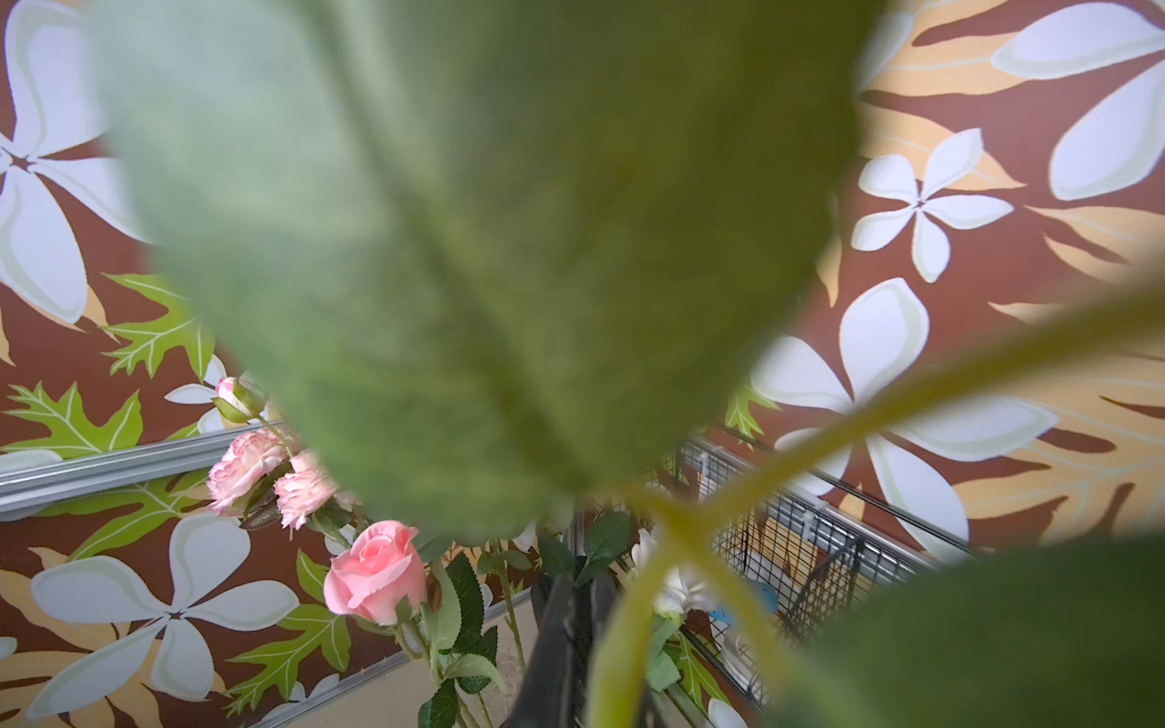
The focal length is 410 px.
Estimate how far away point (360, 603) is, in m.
0.24
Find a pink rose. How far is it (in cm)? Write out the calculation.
Location: (378, 572)
Opposite edges: (334, 559), (425, 581)
Apparent size = sqrt((425 - 334)^2 + (581 - 559)^2) = 94 px
Real size: about 5.6 cm
Depth = focal length * real size / apparent size = 410 * 5.6 / 94 = 24.4 cm
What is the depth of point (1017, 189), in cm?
26.8
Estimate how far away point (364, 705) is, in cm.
61.0
